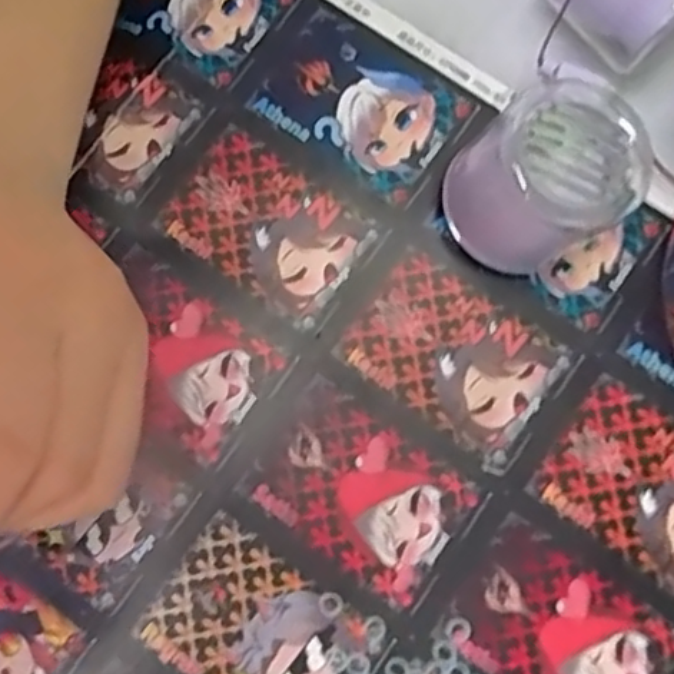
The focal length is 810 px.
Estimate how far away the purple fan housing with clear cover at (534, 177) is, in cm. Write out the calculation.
Edges: (462, 249), (631, 106)
True size ≈ 8.4 cm
Size in the image = √((631 - 462)² + (249 - 106)²) = 221 px
Depth = focal length × true size / size in the image = 810 × 8.4 / 221 = 30.8 cm
